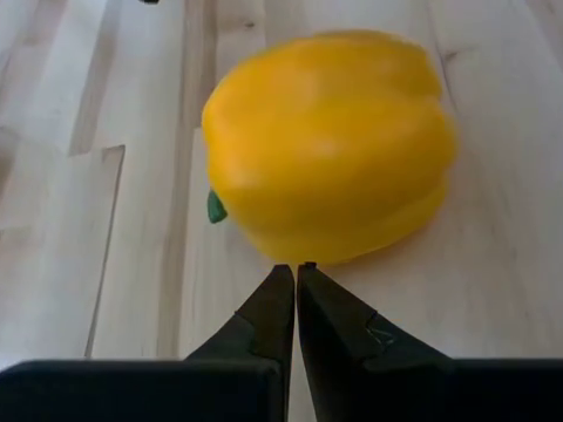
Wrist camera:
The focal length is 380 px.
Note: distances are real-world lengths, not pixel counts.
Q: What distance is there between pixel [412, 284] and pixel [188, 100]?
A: 0.160 meters
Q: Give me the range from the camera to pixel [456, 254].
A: 0.148 meters
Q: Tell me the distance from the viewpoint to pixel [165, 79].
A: 0.238 meters
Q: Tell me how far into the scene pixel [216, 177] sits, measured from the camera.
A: 0.117 meters
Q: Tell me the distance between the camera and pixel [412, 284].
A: 0.147 meters
